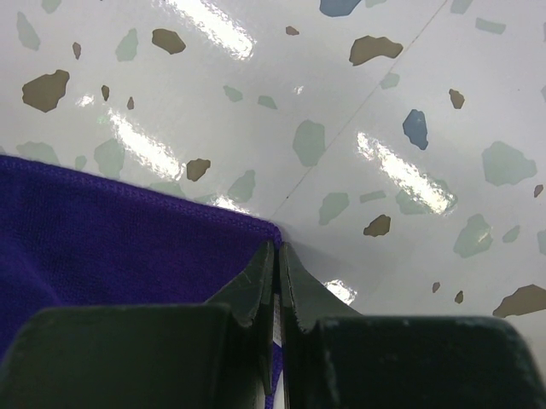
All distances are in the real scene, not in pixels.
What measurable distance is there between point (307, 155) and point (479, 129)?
68 mm

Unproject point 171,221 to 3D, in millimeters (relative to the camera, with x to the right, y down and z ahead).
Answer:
(-50, 6, 153)

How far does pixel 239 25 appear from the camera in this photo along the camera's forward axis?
129mm

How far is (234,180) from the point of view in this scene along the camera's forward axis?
14.6 centimetres

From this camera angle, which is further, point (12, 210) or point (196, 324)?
point (12, 210)

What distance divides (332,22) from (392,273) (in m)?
0.107

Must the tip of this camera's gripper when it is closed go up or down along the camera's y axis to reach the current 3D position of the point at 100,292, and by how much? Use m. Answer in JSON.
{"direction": "down", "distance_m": 0.024}

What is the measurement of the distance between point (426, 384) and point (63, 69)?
170mm

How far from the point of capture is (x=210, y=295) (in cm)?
16.2

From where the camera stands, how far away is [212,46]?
0.132m

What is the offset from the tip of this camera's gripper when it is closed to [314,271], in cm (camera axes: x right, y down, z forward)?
(1.7, 1.0, 0.4)

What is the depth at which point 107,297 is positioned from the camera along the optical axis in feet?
0.549

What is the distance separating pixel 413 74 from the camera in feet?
0.417

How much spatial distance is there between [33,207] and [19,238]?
0.018 meters

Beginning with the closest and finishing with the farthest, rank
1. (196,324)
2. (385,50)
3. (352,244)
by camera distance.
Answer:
(196,324) < (385,50) < (352,244)

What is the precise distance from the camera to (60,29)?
5.35 inches

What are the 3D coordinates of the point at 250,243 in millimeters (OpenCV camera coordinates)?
(-13, 15, 153)

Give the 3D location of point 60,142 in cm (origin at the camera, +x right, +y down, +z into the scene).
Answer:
(-9.9, -3.0, 14.9)

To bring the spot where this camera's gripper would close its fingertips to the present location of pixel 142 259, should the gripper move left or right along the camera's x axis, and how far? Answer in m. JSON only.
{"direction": "left", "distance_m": 0.064}

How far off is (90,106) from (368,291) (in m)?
0.148

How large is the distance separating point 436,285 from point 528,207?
0.049m

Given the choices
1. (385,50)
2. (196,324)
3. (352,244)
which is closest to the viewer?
(196,324)

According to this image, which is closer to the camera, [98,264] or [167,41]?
[167,41]

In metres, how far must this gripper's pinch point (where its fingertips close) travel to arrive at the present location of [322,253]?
0.021

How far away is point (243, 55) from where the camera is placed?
0.432ft

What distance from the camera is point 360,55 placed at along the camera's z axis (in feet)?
0.418
